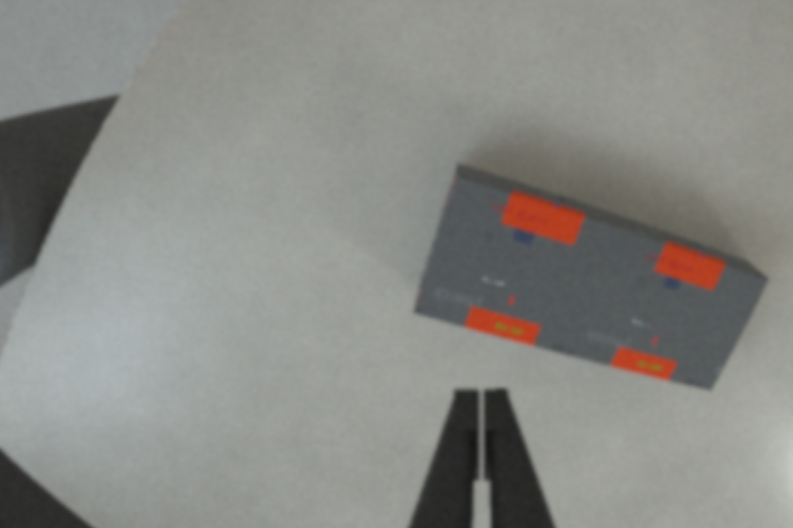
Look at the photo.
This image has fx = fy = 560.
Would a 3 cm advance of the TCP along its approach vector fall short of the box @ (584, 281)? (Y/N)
Y.
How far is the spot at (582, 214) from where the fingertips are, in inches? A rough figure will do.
About 3 in.
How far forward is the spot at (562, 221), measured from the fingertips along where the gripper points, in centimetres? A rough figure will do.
7 cm forward.
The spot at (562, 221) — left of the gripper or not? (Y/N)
N.
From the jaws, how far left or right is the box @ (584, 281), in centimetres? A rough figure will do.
4 cm right or so.
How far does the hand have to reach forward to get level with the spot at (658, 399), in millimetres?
93 mm more.
